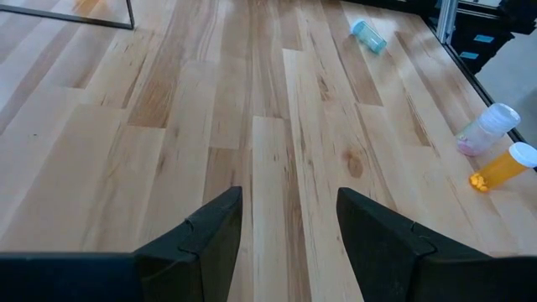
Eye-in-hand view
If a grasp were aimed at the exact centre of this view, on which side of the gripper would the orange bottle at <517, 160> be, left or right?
Right
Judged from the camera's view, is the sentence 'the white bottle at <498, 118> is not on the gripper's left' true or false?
True
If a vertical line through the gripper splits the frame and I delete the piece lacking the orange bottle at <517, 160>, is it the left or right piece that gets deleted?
Left
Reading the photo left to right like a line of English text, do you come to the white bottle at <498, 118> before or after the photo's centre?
After
